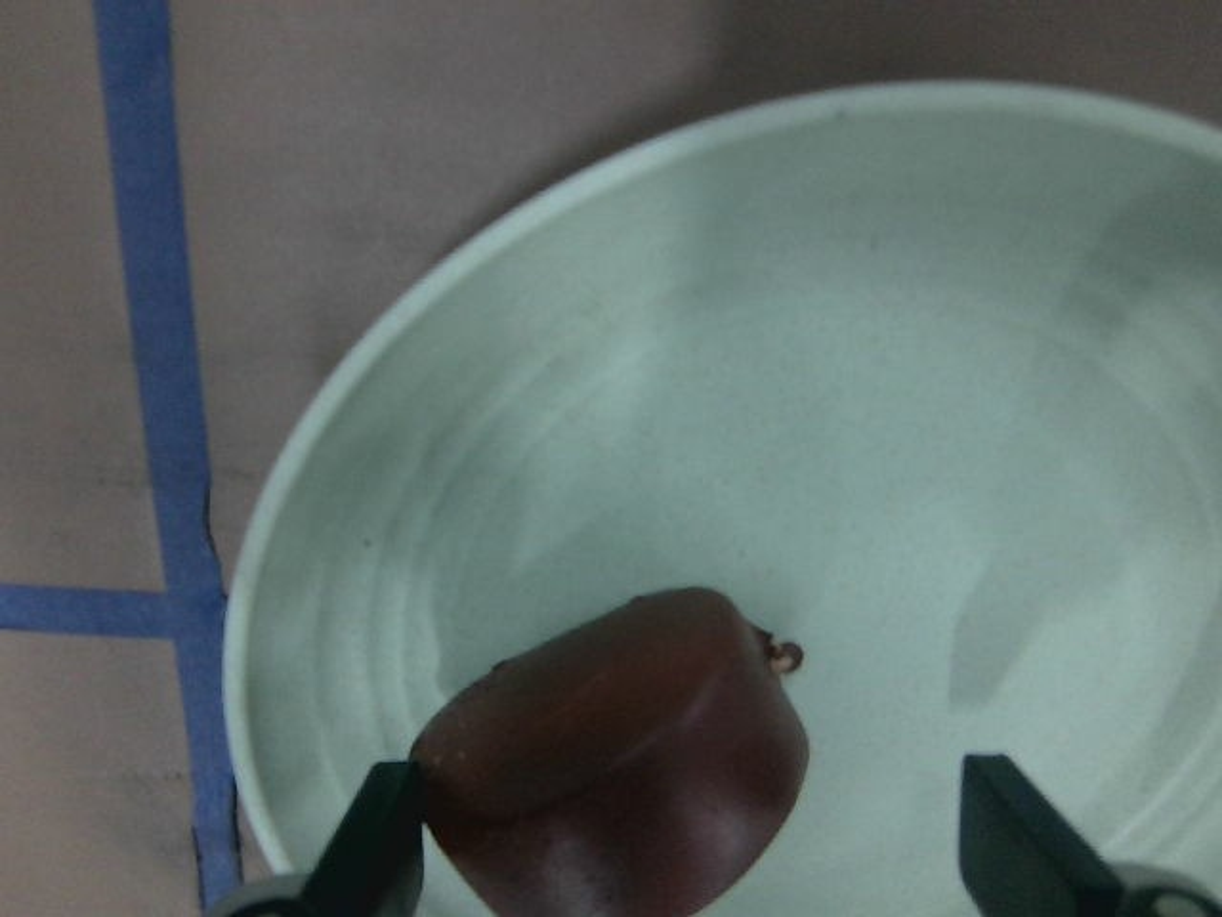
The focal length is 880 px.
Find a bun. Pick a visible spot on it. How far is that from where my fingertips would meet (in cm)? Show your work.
Where the fingertips would meet: at (684, 778), depth: about 16.0 cm
Bun: at (621, 747), depth: about 12.7 cm
Ahead = object depth - fingertip depth = 12.7 - 16.0 = -3.3 cm
Right of the fingertips: about -1.2 cm
Down from the fingertips: about -1.7 cm
Distance = sqrt(ahead^2 + right^2 + down^2) = sqrt((-3.3)^2 + (-1.2)^2 + (-1.7)^2) = 3.9 cm
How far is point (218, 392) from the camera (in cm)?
14.2
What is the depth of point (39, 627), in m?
0.160
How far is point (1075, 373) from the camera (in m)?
0.139
